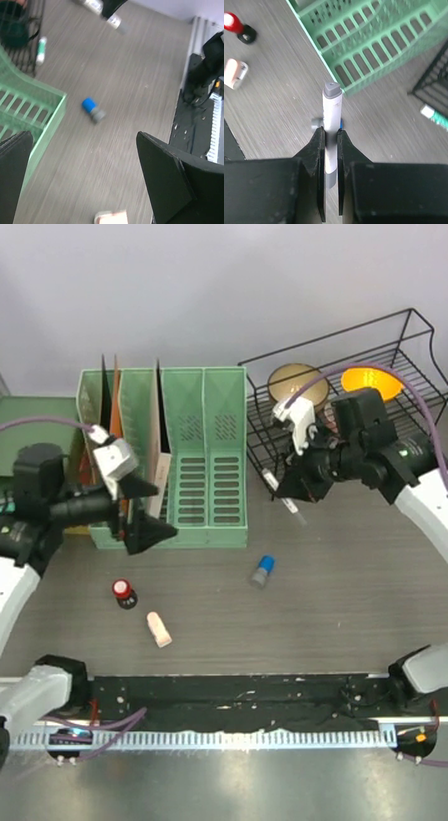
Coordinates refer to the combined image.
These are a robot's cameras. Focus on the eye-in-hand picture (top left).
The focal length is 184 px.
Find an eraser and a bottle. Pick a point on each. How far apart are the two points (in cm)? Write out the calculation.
Eraser: pixel (113, 217), depth ≈ 34.3 cm
Bottle: pixel (92, 108), depth ≈ 45.1 cm
Offset in the image plane ≈ 21.1 cm
Depth offset = 45.1 - 34.3 = 10.8 cm
Straight-line distance = sqrt(offset in the image plane^2 + depth offset^2) = sqrt(21.1^2 + 10.8^2) = 23.7 cm
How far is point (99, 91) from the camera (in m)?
0.50
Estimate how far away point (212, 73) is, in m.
0.48
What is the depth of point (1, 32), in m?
0.46
